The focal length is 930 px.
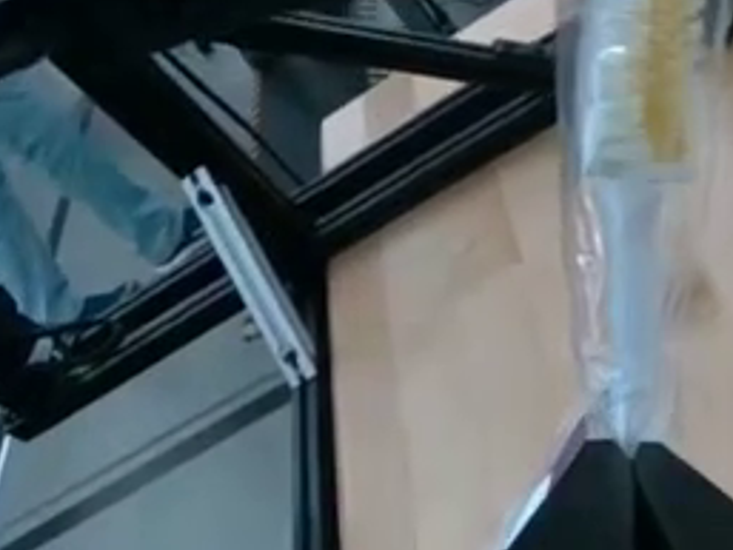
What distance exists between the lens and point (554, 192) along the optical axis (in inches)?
22.35

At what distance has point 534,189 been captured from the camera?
0.580 meters

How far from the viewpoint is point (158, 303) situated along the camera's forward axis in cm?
75.4

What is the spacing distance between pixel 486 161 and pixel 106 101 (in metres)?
0.237

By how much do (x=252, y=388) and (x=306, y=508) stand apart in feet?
0.628

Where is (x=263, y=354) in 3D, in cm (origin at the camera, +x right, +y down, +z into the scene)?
(-6.9, 5.7, 67.7)

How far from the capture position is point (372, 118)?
767 millimetres

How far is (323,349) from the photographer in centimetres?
61.7

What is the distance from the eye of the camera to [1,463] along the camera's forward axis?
104.77 inches

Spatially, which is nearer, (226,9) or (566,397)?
(226,9)

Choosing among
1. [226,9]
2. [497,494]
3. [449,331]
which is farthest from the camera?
[449,331]

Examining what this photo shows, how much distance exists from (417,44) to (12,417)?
43.3cm

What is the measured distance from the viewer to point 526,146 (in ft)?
2.020

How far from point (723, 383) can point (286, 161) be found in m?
0.387

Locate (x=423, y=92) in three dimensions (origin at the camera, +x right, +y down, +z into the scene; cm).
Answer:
(4.8, -14.3, 74.3)

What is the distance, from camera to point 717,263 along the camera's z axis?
0.449 metres

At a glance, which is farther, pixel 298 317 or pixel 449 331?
pixel 298 317
